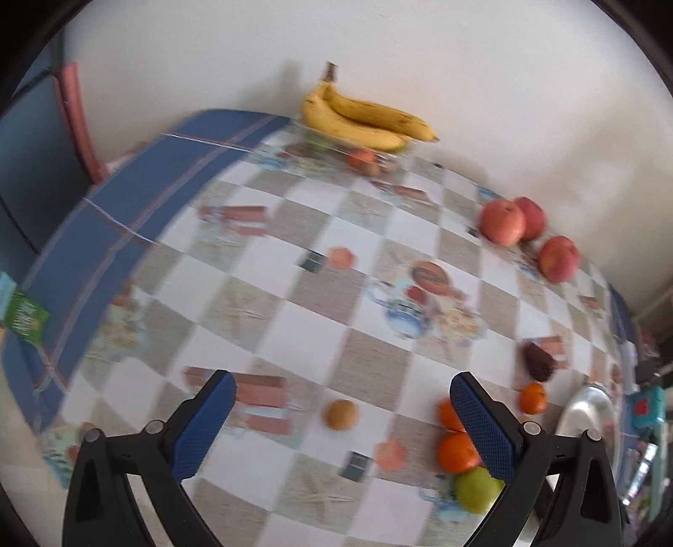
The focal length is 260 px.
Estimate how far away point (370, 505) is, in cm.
16.2
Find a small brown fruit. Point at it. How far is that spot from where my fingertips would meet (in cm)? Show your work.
Where the fingertips would meet: at (340, 363), depth ≈ 13.1 cm
Small brown fruit: at (341, 415), depth ≈ 18.0 cm
Ahead = object depth - fingertip depth = 18.0 - 13.1 = 4.9 cm
Right of the fingertips ≈ 0.1 cm
Down from the fingertips ≈ 5.4 cm
Total distance = √(ahead² + right² + down²) = √(4.9² + 0.1² + 5.4²) = 7.3 cm
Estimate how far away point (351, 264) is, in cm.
27.1
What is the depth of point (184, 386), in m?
0.185
